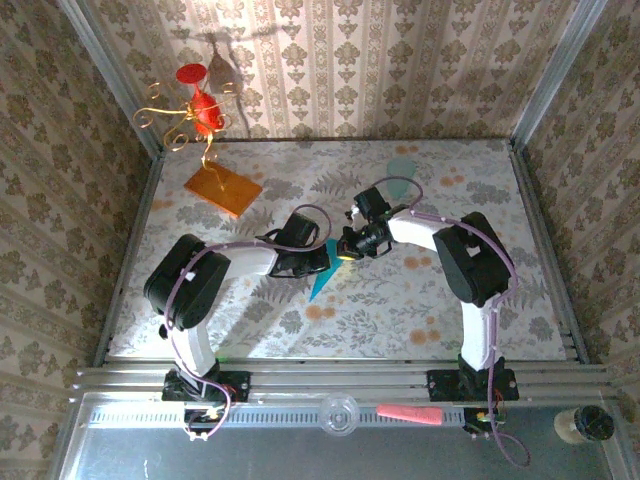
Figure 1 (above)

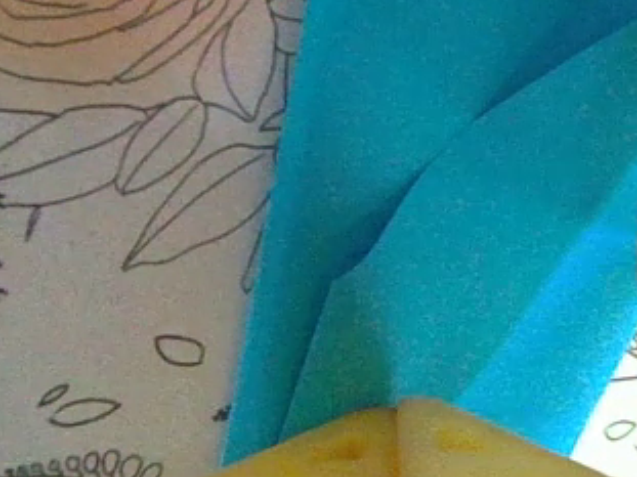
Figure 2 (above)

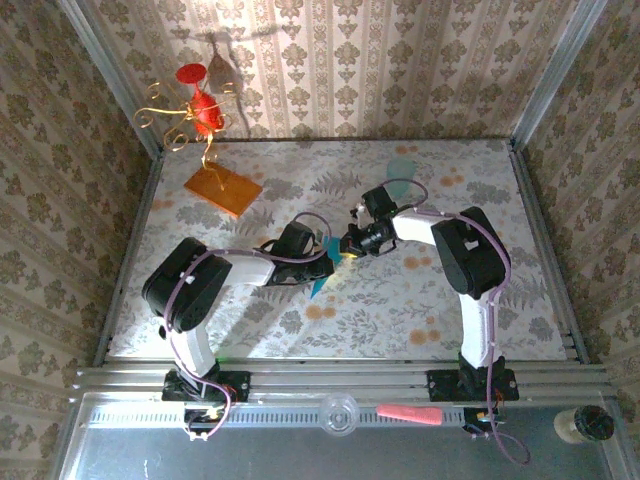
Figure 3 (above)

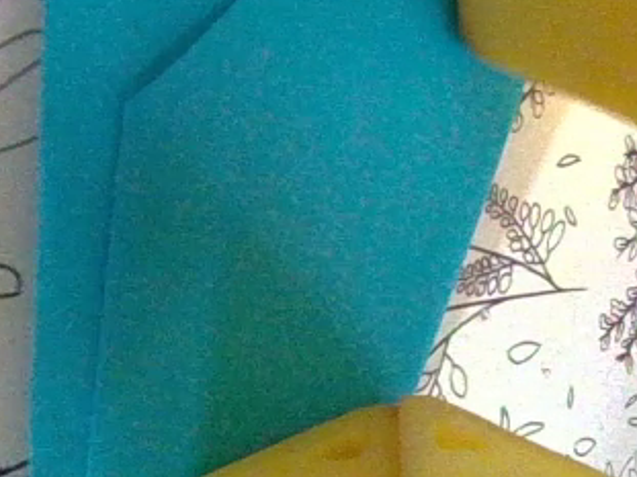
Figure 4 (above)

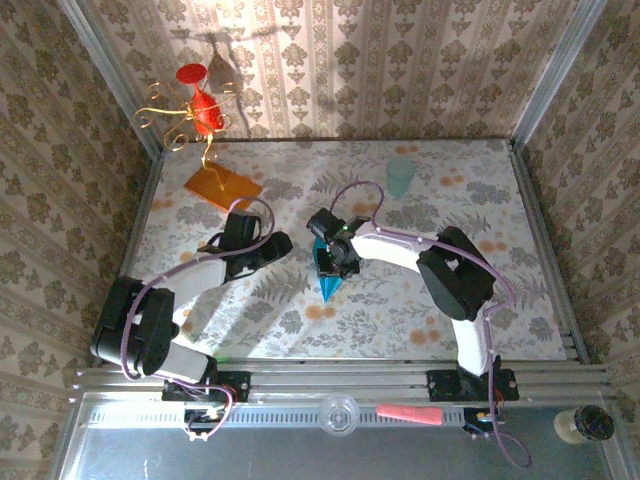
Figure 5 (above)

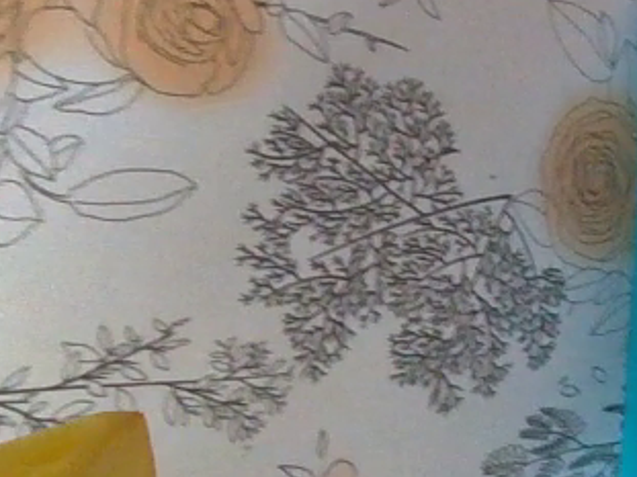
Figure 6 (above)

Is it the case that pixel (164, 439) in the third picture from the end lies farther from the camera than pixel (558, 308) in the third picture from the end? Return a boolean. False
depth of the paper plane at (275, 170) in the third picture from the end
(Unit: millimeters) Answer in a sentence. Its depth is about 82 mm.
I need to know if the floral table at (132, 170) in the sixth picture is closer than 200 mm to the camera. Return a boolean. True
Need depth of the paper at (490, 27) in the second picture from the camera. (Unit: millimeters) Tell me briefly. About 86 mm from the camera.
